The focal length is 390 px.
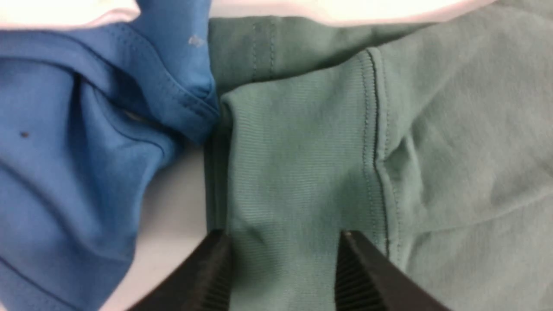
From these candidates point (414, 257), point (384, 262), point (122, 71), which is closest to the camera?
point (384, 262)

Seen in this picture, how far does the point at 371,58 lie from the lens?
5.61 inches

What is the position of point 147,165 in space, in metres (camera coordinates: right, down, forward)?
(-0.041, 0.002, 0.122)

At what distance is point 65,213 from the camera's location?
11.2 cm

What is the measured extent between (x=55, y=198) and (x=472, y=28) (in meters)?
0.16

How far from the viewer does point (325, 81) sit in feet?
0.46

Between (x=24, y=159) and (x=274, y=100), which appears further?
(x=274, y=100)

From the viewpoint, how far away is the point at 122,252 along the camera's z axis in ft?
0.40

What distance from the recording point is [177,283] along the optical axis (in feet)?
0.28

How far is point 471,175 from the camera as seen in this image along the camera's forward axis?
0.520 feet

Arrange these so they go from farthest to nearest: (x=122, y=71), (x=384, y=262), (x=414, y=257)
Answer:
(x=414, y=257) > (x=122, y=71) > (x=384, y=262)

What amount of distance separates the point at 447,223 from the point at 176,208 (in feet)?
0.34

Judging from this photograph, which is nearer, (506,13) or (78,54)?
(78,54)

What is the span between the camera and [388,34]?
0.16 meters

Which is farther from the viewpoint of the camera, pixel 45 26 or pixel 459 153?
pixel 459 153

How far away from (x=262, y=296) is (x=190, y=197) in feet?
0.15

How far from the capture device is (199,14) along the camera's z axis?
11.9 cm

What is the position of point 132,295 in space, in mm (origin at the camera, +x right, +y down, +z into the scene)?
(-52, 48, 140)

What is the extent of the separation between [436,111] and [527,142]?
4.2cm

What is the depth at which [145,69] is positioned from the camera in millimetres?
120

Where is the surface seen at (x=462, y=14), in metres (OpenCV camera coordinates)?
(0.075, -0.060, 0.161)

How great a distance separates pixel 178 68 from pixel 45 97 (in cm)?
3.8
